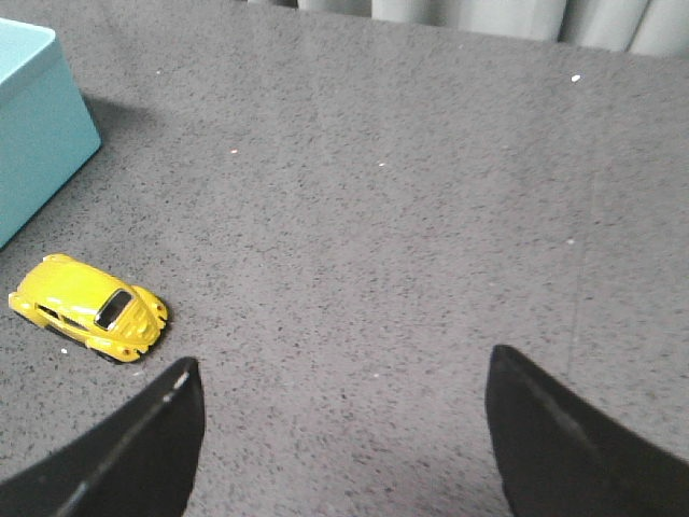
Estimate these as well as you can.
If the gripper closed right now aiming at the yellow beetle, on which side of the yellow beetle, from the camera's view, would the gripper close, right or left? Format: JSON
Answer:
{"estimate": "right"}
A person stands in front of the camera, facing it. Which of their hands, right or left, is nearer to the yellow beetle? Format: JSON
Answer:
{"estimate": "right"}
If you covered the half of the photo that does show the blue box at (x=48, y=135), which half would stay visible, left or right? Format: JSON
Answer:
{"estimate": "right"}
